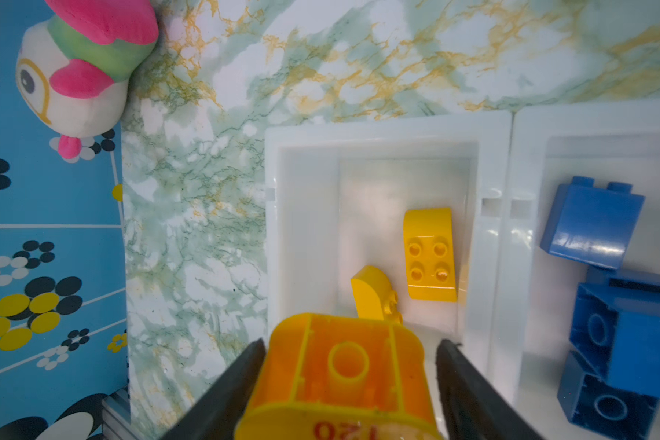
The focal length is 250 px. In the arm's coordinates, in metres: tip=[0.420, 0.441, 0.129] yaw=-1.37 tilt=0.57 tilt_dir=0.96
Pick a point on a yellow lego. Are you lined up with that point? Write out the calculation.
Yellow lego: pixel (426, 223)
Where the gripper would land: (346, 355)
Offset right in the image ~ 0.019 m
Offset up in the image ~ 0.040 m
Image right, in the arm's axes = (cos(yaw), sin(yaw)) = (cos(-1.37), sin(-1.37)) = (0.199, -0.980)
Image up, in the arm's axes = (-sin(yaw), cos(yaw)) = (0.980, 0.199)
Move = offset right * image right + offset up * image up = 0.019 * (0.199, -0.980) + 0.040 * (0.980, 0.199) = (0.043, -0.011) m
Goal = tip + move = (0.420, 0.441) + (0.043, -0.011) = (0.463, 0.430) m
Distance to move = sqrt(0.043**2 + (-0.011)**2) = 0.044 m
Lined up (within 0.02 m)? 0.044 >= 0.02, so no
